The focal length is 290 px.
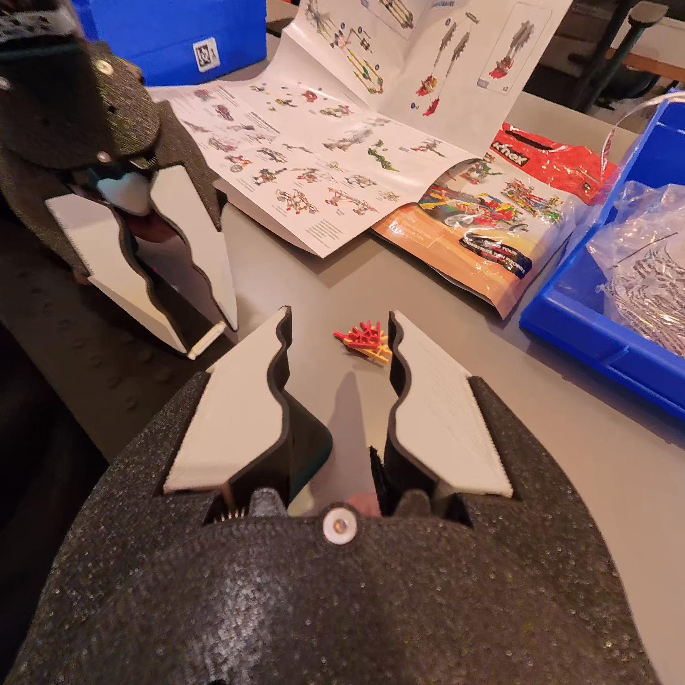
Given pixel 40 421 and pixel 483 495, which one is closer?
pixel 483 495

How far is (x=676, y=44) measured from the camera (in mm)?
1129

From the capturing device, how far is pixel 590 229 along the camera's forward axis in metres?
0.172

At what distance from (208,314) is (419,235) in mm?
206

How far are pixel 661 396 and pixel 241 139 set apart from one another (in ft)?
1.535

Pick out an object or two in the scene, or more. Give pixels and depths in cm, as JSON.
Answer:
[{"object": "grey table", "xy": [333, 267], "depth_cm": 27.5}, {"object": "blue bin", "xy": [593, 333], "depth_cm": 19.8}, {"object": "printed plastic bag", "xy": [482, 222], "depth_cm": 31.3}, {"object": "open instruction sheet", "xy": [315, 148], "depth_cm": 36.6}, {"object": "blue box", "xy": [174, 37], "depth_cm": 37.9}]

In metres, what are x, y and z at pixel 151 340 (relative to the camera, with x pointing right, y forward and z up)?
(-0.135, 0.203, 0.001)

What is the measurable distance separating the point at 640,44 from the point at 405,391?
1914 millimetres

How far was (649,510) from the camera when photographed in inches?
7.37

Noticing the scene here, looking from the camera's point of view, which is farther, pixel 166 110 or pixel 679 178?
pixel 679 178

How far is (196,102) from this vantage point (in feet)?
1.272

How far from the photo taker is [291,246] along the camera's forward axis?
0.285 metres

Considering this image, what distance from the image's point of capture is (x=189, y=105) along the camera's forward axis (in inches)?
14.89

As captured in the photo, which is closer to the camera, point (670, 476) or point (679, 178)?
point (670, 476)

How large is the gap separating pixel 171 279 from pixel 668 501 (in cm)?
40.7

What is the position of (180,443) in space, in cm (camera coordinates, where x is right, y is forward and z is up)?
(-3.9, 7.0, -2.5)

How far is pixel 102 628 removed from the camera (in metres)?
0.040

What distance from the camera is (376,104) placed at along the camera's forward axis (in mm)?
433
